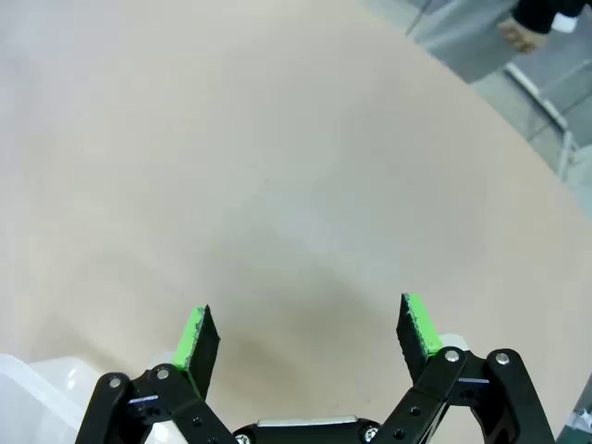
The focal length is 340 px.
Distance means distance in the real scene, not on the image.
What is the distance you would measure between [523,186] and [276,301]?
0.268 m

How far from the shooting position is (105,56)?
0.804 feet

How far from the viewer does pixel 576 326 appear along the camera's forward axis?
28.1cm

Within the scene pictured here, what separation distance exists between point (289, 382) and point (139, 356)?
11.6 centimetres

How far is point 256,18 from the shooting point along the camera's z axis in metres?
0.268

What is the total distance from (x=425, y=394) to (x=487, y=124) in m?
0.300

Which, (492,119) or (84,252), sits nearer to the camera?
(84,252)

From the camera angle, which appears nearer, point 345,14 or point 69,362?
point 69,362

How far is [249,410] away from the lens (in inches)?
9.03

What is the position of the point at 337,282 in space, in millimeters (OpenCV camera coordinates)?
(31, 40, 249)

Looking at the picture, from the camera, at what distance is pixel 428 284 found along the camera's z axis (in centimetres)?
25.9

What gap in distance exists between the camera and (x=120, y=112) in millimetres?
242

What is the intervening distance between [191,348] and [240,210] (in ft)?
0.484

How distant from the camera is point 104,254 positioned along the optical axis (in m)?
0.228

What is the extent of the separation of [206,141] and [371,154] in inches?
5.20

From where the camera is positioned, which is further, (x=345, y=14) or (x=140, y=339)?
(x=345, y=14)

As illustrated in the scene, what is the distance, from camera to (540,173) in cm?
29.2

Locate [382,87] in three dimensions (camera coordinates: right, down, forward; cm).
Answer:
(7.7, -12.6, 27.5)

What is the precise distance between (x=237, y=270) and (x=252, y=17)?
0.751 ft

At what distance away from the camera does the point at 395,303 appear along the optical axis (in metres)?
0.254

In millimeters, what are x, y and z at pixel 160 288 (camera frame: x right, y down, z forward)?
(-100, 43, 232)
